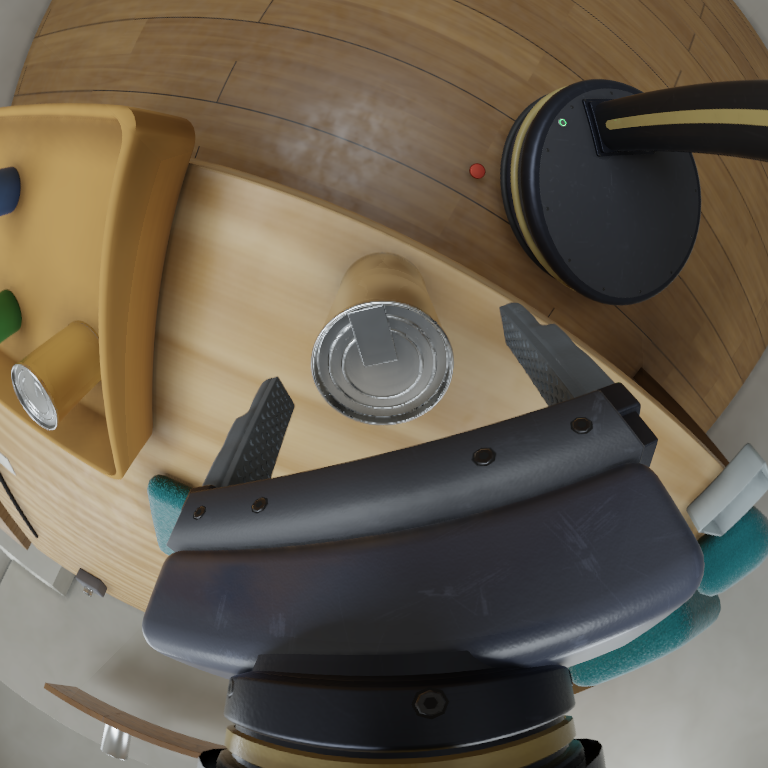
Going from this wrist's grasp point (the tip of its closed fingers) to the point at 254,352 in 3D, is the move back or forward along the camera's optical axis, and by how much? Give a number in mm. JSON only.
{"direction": "forward", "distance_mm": 82}

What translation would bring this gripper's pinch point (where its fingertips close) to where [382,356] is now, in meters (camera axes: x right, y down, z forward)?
(-0.003, 0.001, -0.026)

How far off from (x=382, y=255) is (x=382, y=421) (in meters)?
0.106

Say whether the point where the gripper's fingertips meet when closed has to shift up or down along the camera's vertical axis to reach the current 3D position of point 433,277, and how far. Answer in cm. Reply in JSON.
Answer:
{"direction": "up", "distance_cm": 5.8}

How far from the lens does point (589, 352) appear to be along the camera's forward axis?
0.238 metres

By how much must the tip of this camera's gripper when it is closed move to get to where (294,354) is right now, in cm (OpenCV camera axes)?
(-6.9, -1.0, 8.3)

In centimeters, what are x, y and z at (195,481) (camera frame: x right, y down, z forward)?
(-21.7, 11.2, 32.6)

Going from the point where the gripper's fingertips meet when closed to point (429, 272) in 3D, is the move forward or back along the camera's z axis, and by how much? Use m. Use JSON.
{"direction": "forward", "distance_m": 0.050}

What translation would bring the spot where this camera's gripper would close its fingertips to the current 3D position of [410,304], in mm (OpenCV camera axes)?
(7, -17, -38)

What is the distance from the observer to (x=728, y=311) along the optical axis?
0.898m

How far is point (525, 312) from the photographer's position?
0.416 ft

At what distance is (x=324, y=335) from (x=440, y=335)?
4.5 cm

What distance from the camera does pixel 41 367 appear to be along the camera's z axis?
0.508ft

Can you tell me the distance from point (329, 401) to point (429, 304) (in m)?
0.061

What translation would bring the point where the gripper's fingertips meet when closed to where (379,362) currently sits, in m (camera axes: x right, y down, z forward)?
(-0.004, 0.003, -0.025)

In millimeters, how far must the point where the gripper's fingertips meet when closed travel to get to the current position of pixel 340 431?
141

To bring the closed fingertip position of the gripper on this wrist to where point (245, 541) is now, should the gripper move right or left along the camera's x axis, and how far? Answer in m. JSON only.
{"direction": "left", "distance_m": 0.032}

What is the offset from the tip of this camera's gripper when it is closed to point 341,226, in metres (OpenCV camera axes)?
(-0.029, -0.086, 0.034)

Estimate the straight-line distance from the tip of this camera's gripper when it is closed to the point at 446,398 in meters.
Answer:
0.118

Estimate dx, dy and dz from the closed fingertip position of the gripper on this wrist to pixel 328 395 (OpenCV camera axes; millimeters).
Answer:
(-26, 17, -16)
